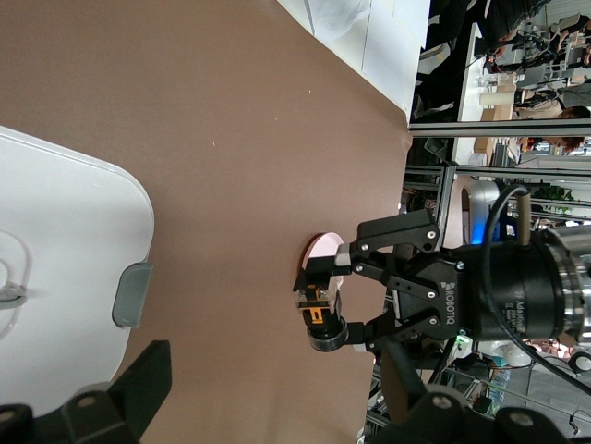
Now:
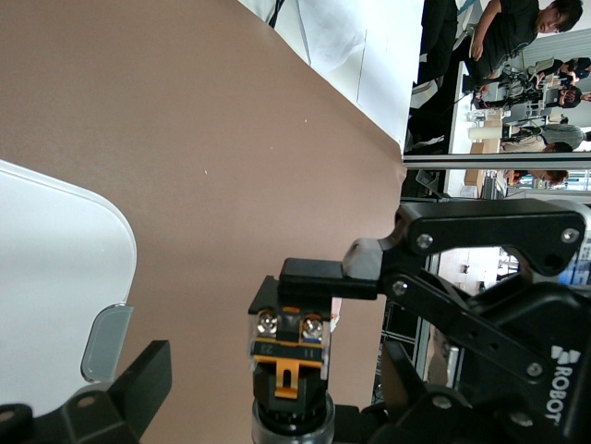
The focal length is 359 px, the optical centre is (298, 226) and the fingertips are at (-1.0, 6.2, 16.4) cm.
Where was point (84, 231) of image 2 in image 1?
[108, 199]
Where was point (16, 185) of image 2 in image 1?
[46, 158]
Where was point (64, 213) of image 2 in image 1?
[90, 183]
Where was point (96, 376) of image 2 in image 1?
[125, 322]
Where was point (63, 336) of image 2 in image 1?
[94, 290]
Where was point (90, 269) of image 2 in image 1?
[114, 232]
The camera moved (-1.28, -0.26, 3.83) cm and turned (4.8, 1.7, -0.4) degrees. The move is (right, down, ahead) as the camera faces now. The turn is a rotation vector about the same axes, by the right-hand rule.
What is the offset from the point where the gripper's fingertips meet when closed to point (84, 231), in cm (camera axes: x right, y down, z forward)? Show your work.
Same point in image 1: (108, 199)
Lens distortion: small
Without the rotation = (108, 199) rotated by (-4.8, -1.7, 0.4) degrees = (95, 228)
Parallax in x = 95 - 84 = 11 px
Pixels from centre = 95 - 298 = -203 px
Depth = (focal length * move right - pixels from centre * move ahead) / parallax = (359 * (-1.28) - (-203) * 3.83) / 11 = (-459.52 - (-777.49)) / 11 = 317.97 / 11 = 28.9 cm
Right of the camera ~ -17.4 cm
Down from the camera ~ 0.5 cm
From the fingertips = (right, down, depth) - fingertips = (-17.4, 0.5, 28.9) - (-1.0, 6.2, 16.4) = (-16.4, -5.7, 12.5) cm
Between the fingers? no
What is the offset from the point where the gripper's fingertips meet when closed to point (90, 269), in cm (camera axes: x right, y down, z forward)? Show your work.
Same point in image 1: (114, 232)
Lens distortion: small
Without the rotation = (114, 232) rotated by (-4.8, -1.7, 0.4) degrees = (99, 261)
Parallax in x = 99 - 90 = 9 px, too small to triangulate
Estimated depth ~ 28.5 cm
Right of the camera ~ -16.7 cm
Down from the camera ~ 3.5 cm
From the fingertips = (right, down, depth) - fingertips = (-16.7, 3.5, 28.5) - (-1.0, 6.2, 16.4) = (-15.7, -2.7, 12.1) cm
Between the fingers? no
